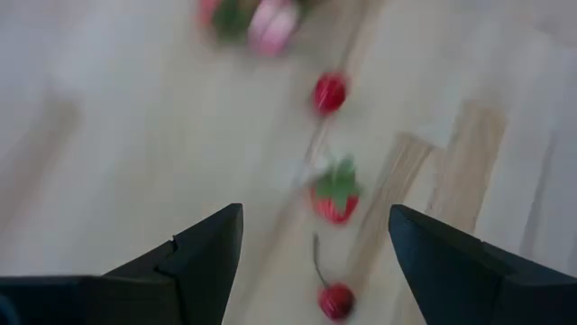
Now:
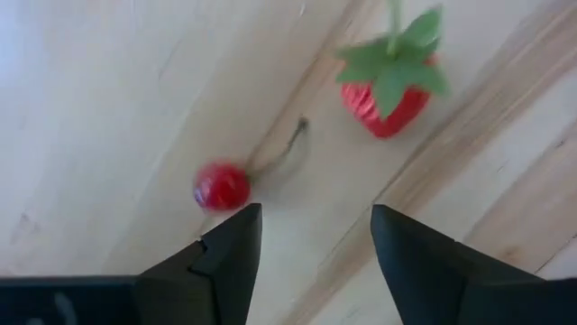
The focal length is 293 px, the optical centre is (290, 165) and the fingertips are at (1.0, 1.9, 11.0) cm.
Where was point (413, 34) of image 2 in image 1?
[342, 170]
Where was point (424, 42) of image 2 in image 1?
[348, 173]
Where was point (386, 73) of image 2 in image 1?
[335, 191]
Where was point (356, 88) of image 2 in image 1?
[322, 202]
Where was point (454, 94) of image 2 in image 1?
[369, 195]
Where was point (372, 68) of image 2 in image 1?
[328, 190]
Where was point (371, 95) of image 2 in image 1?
[331, 203]
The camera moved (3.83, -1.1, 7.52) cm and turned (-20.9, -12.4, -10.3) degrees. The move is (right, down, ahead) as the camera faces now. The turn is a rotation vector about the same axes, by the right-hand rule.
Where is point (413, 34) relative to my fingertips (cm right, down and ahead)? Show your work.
Match in image 1: (342, 170)
Lens distortion: small
Corrected for the turn = (342, 170) rotated by (20.9, 12.4, 10.3) degrees = (425, 73)
Disparity in y = 73 − 34 = 39 px
Pixels from centre = 73 − 165 = -92 px
Depth = (focal length × move down − pixels from centre × move ahead) ÷ disparity = (293 × (-1.1) − (-92) × 7.52) ÷ 39 = (-322.3 − (-691.84)) ÷ 39 = 369.54 ÷ 39 = 9.5 cm
Right of the camera = (x − centre x) × depth ÷ focal length = (413 − 290) × 9.5 ÷ 293 = 4.0 cm
Down from the camera = (y − centre y) × depth ÷ focal length = (34 − 165) × 9.5 ÷ 293 = -4.2 cm
From the fingertips = (right, down, depth) − fingertips = (4.0, -4.2, 9.5) − (1.0, 1.9, 11.0) = (3.0, -6.1, -1.5) cm
Between the fingers? no
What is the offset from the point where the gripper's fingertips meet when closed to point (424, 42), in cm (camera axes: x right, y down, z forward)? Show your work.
Match in image 1: (348, 173)
Lens distortion: small
Corrected for the turn = (348, 173) rotated by (20.9, 12.4, 10.3) degrees = (431, 77)
Disparity in y = 77 − 42 = 35 px
Pixels from centre = 77 − 165 = -88 px
Depth = (focal length × move down − pixels from centre × move ahead) ÷ disparity = (293 × (-1.1) − (-88) × 7.52) ÷ 35 = (-322.3 − (-661.76)) ÷ 35 = 339.46 ÷ 35 = 9.7 cm
Right of the camera = (x − centre x) × depth ÷ focal length = (424 − 290) × 9.7 ÷ 293 = 4.4 cm
Down from the camera = (y − centre y) × depth ÷ focal length = (42 − 165) × 9.7 ÷ 293 = -4.1 cm
From the fingertips = (right, down, depth) − fingertips = (4.4, -4.1, 9.7) − (1.0, 1.9, 11.0) = (3.4, -6.0, -1.3) cm
Between the fingers? no
